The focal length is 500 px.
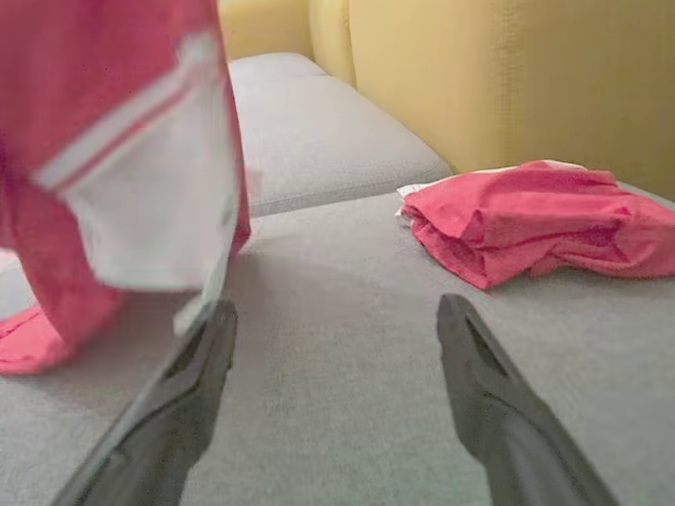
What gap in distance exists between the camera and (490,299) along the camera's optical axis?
31.2 centimetres

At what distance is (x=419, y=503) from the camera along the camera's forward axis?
0.663ft

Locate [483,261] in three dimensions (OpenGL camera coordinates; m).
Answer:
(0.096, -0.006, -0.328)

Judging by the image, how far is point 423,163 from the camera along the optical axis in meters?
0.722

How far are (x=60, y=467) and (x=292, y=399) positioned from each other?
4.60 inches

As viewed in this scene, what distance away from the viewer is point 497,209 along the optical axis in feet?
1.029

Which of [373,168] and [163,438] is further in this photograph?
[373,168]

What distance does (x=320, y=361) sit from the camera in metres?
0.278

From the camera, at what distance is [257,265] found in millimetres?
388

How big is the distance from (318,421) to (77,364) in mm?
163

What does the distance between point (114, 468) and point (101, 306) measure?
0.790ft

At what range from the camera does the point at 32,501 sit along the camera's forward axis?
218 millimetres

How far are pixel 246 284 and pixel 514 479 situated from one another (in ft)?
1.007

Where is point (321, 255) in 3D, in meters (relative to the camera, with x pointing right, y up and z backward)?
(-0.013, -0.002, -0.392)

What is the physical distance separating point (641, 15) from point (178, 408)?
700 mm

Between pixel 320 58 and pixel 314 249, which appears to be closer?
pixel 314 249

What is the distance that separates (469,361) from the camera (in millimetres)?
86

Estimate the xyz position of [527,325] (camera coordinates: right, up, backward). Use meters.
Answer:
(0.110, -0.042, -0.288)

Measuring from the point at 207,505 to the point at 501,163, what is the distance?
0.588 metres

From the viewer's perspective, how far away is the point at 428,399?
246 millimetres

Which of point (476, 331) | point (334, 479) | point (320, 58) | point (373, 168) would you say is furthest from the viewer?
point (320, 58)

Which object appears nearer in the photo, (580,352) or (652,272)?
(580,352)

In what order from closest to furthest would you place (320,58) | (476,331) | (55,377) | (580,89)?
(476,331), (55,377), (580,89), (320,58)
